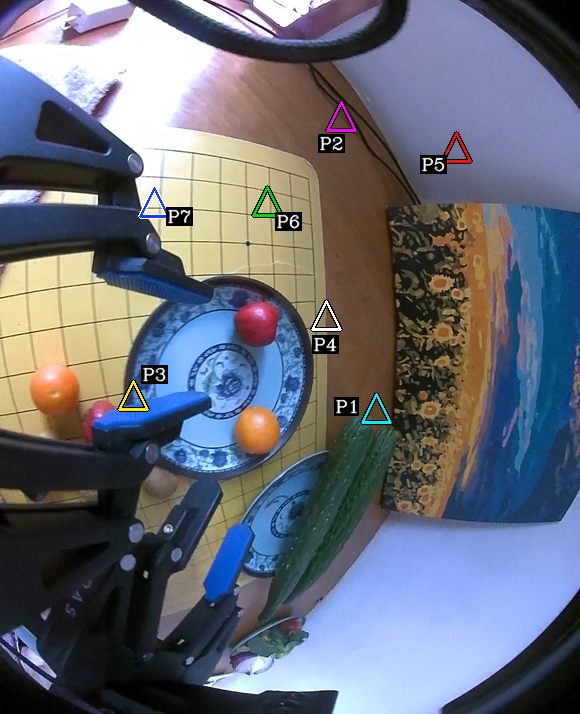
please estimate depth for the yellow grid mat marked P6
~20.1 cm.
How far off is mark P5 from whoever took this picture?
~24.0 cm.
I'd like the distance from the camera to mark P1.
~34.2 cm.
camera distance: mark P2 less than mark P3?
Nope.
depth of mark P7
~15.0 cm.
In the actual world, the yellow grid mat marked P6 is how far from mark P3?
~17.6 cm.
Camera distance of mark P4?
~26.0 cm.
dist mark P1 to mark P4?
~16.4 cm.
